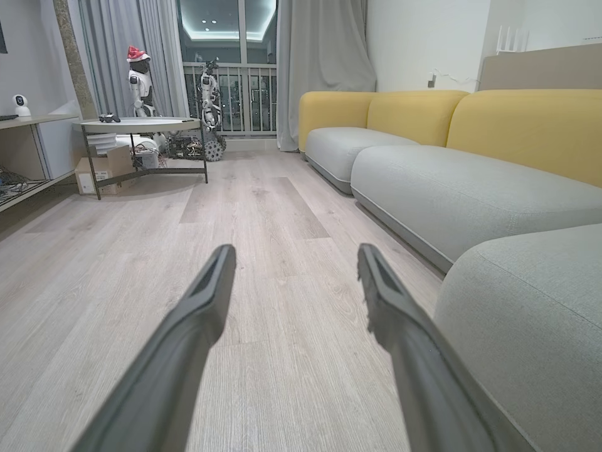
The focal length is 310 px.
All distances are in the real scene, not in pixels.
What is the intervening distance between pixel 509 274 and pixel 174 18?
381.4 cm

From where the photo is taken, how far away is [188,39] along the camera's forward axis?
3.448 m

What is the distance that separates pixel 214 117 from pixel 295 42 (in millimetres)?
1284

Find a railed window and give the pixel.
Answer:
(212, 37)

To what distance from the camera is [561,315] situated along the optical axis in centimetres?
43.2

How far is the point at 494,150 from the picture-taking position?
1.500 metres

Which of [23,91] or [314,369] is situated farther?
[23,91]

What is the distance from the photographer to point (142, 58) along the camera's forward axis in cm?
282.3

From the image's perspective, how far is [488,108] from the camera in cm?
153.1

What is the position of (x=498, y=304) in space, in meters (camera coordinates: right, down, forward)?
(0.343, 0.137, 0.525)

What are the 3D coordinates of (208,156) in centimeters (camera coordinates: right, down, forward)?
(-91.9, -69.7, 301.1)

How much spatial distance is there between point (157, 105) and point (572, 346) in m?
3.750

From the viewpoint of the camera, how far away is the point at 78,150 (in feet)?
6.223

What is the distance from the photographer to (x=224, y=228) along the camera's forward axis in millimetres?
1509

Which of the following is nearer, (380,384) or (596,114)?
(380,384)

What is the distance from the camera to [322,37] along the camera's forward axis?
3.302 metres

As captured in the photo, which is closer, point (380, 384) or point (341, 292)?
point (380, 384)

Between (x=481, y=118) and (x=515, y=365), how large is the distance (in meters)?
1.480
